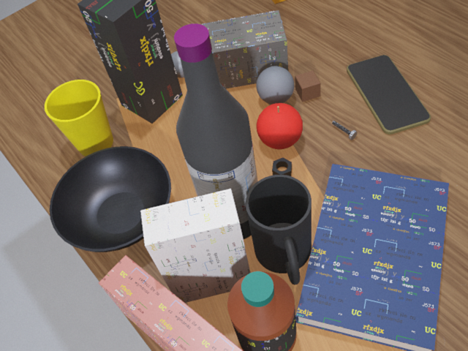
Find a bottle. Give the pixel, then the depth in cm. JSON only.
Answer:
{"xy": [263, 313], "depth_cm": 48.0}

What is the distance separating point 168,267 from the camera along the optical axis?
53.5 centimetres

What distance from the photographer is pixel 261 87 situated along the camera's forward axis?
74.8cm

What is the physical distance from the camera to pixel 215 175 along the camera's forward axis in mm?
536

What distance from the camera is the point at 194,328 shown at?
499mm

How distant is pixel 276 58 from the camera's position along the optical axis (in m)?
0.775

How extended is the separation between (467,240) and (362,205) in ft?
0.429

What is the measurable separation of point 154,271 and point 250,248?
124 millimetres

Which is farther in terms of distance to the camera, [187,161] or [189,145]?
[187,161]

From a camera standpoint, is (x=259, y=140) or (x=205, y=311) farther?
(x=259, y=140)

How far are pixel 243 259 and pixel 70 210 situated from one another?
268mm

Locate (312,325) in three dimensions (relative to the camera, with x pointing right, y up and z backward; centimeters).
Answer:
(8.9, -17.0, -58.1)

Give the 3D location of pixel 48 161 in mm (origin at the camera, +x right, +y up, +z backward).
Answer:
(-279, 20, -771)

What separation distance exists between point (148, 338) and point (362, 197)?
31.2 cm

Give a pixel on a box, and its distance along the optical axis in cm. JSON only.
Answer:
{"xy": [247, 47], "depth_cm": 75.0}

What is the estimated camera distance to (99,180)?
718mm

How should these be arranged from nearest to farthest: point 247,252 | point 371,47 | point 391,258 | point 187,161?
point 187,161 → point 391,258 → point 247,252 → point 371,47

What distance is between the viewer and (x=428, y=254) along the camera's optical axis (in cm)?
59.0

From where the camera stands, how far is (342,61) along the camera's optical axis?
2.684ft
